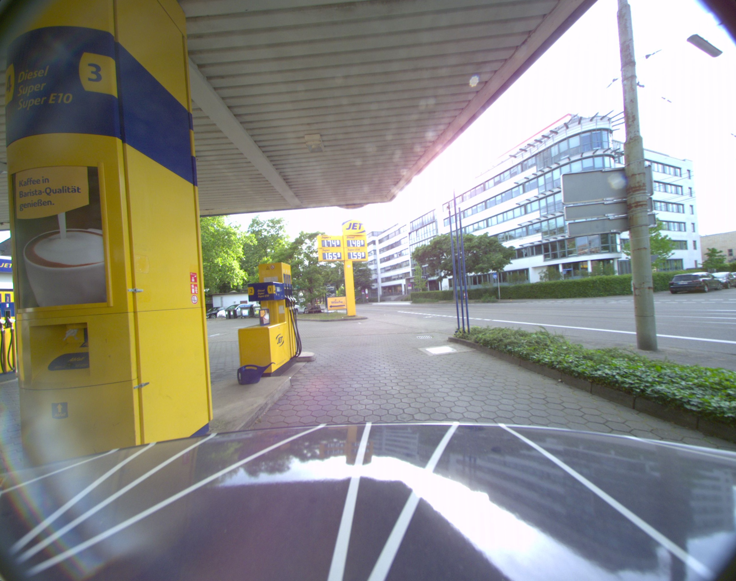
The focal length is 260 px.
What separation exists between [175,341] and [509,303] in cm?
2954

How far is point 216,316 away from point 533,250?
4282cm

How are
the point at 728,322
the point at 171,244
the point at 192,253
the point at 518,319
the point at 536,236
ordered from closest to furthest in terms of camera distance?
the point at 171,244, the point at 192,253, the point at 728,322, the point at 518,319, the point at 536,236

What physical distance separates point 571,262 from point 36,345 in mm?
41846

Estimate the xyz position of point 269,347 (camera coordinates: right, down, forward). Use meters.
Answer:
(-1.84, 0.98, 4.75)

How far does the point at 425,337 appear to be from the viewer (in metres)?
10.5

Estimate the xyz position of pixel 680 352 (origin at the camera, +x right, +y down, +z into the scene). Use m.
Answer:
(7.86, 1.49, 6.53)

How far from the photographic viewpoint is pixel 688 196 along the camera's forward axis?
147 feet

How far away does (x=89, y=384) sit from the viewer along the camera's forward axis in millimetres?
1764

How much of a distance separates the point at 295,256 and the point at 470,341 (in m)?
24.8

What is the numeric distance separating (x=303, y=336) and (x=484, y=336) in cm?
831

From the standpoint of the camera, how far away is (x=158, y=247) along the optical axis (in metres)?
2.29

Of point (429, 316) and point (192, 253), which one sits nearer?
point (192, 253)

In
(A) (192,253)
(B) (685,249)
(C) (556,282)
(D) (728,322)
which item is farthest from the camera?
(B) (685,249)

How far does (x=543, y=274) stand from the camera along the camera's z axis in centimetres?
3626

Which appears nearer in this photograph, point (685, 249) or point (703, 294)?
point (703, 294)

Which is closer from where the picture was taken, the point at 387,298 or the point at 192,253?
the point at 192,253

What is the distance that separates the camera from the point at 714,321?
9746 mm

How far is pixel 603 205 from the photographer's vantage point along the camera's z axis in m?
6.29

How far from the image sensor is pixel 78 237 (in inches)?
69.6

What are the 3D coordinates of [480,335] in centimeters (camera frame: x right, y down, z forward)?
(323, 124, 753)

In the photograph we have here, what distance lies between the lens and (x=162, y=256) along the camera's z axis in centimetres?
235

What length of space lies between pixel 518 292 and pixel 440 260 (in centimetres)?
1261
